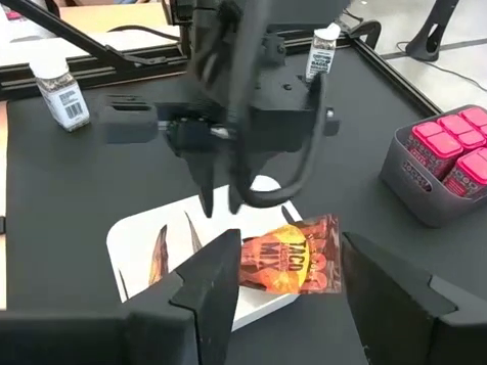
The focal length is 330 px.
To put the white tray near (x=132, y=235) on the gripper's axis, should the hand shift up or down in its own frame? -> Down.
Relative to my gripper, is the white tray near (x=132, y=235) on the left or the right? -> Left.
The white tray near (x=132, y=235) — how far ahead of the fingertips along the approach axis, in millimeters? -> Roughly 205 mm.
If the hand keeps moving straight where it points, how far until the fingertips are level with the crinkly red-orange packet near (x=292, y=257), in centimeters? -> Roughly 20.4 cm.
